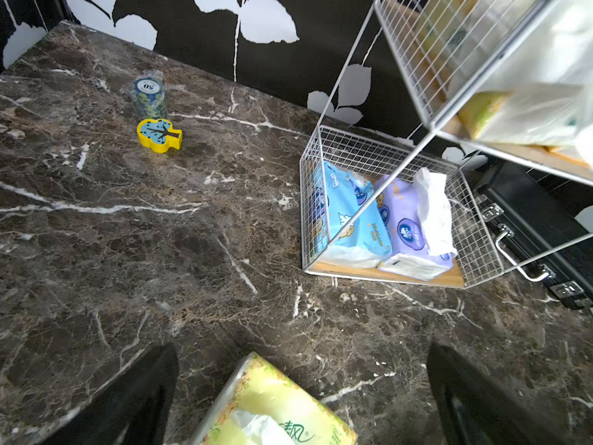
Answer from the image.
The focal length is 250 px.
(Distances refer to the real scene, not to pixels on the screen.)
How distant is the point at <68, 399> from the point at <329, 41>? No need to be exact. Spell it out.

Fifty-seven centimetres

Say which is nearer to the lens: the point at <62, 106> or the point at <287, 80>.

The point at <62, 106>

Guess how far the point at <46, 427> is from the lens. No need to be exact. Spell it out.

Twenty-one centimetres

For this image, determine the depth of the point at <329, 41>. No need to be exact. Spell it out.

Forty-six centimetres

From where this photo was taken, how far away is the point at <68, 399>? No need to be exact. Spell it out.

Twenty-two centimetres

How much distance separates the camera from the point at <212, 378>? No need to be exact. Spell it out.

Twenty-six centimetres

